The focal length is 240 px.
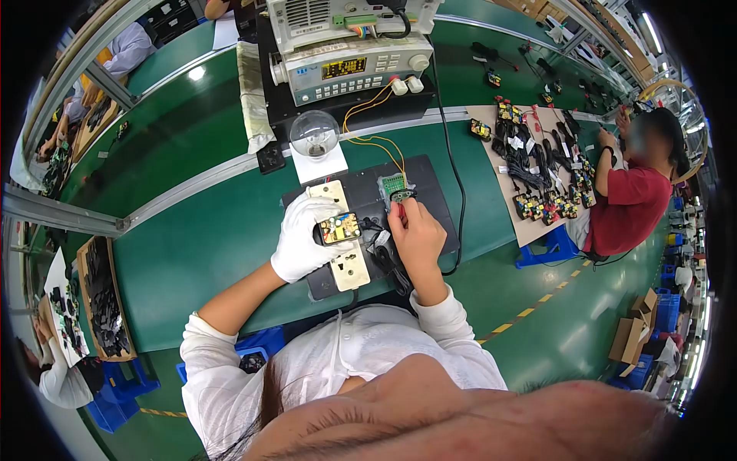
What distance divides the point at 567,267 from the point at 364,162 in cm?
198.4

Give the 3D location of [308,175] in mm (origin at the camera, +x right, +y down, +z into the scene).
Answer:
(-96, -111, 390)

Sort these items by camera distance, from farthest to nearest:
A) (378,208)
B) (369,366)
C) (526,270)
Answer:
(526,270) → (378,208) → (369,366)

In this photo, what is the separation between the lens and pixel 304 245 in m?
0.320

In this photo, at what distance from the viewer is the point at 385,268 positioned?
0.377 m

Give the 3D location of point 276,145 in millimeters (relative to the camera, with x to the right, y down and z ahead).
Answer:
(-168, -181, 407)

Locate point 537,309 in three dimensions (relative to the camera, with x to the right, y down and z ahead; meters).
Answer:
(1.364, 0.550, 1.428)

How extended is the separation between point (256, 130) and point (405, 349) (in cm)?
43.6

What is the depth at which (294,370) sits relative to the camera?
245 millimetres

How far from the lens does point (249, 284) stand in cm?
33.5

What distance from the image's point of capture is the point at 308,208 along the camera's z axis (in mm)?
317

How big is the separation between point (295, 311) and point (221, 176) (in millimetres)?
300

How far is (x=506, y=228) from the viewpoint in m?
0.456

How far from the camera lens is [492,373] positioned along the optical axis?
25.0 centimetres

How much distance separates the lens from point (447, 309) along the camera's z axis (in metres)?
0.391

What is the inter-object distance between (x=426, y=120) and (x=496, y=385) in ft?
1.629

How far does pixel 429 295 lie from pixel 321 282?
0.182 m

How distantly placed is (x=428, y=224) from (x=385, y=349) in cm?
18.4

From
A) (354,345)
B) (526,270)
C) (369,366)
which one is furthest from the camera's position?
(526,270)

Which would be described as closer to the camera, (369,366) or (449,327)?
(369,366)

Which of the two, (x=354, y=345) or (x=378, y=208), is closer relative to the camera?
(x=354, y=345)

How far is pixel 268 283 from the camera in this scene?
343 mm
